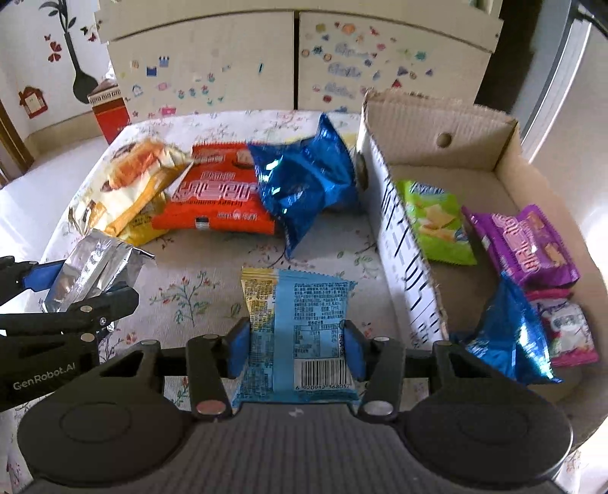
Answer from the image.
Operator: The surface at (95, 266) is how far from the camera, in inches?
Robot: 5.8
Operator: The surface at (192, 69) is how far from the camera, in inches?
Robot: 11.7
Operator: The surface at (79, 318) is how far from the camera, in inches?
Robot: 4.2
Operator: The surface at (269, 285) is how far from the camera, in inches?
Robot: 5.8
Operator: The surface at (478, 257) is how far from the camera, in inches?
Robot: 8.3
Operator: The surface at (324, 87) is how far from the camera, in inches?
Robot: 12.8
